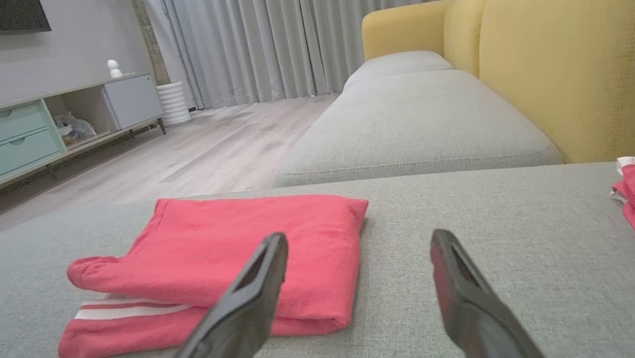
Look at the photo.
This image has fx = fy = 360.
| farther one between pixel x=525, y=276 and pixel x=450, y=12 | pixel x=450, y=12 |
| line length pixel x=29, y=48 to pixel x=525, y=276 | 3.11 meters |
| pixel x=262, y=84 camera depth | 3.95 meters |
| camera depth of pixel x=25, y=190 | 2.25 meters |
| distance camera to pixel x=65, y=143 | 2.42 meters |
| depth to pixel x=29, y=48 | 2.47 meters |
